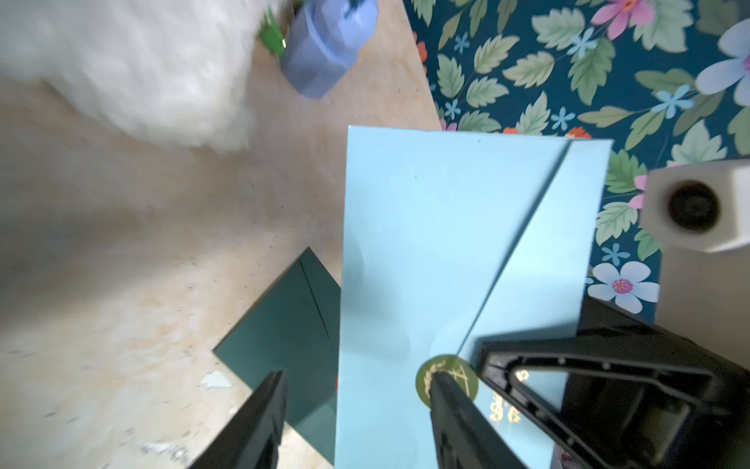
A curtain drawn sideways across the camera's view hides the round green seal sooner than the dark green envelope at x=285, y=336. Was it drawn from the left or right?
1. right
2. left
1
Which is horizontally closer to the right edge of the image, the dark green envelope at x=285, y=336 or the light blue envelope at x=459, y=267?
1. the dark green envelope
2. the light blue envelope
2
